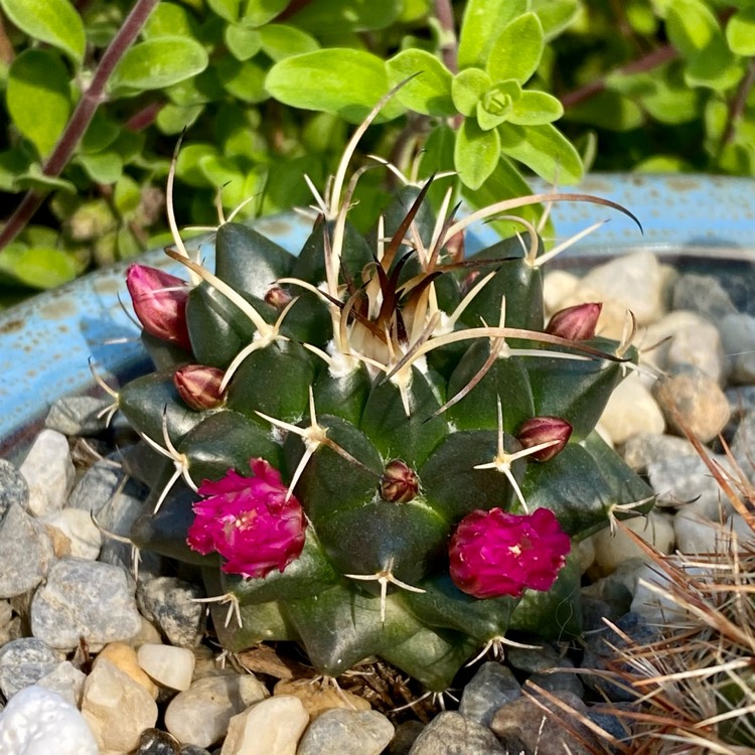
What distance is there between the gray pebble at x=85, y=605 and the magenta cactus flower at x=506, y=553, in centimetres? 7.7 centimetres.
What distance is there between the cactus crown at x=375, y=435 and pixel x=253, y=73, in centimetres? 13.0 centimetres.
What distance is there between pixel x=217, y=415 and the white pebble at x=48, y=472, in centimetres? 5.5 centimetres.
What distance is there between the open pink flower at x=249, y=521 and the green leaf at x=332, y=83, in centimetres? 10.4 centimetres.
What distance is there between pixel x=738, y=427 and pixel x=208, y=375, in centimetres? 11.3 centimetres.
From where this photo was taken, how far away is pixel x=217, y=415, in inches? 10.3 inches.
